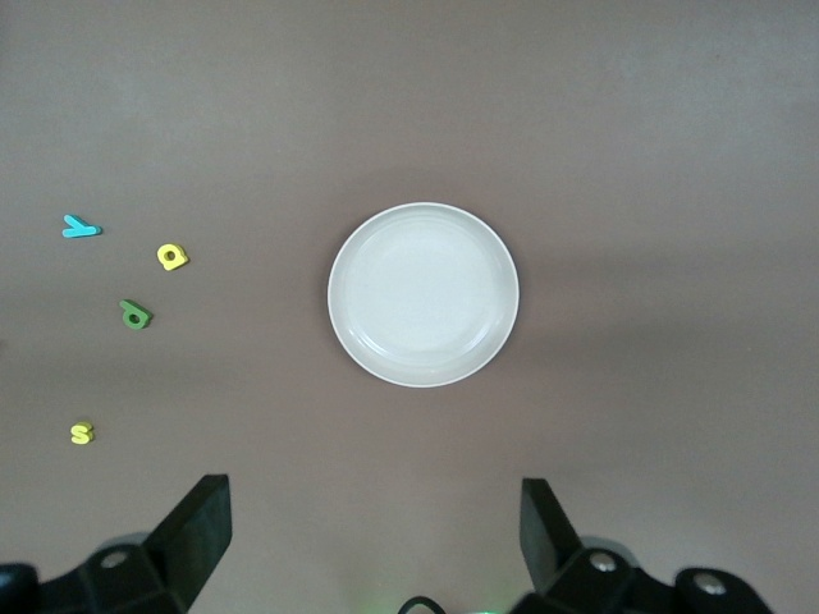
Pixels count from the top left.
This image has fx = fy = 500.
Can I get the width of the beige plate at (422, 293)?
roughly 0.198 m
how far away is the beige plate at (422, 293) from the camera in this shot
roughly 0.533 m
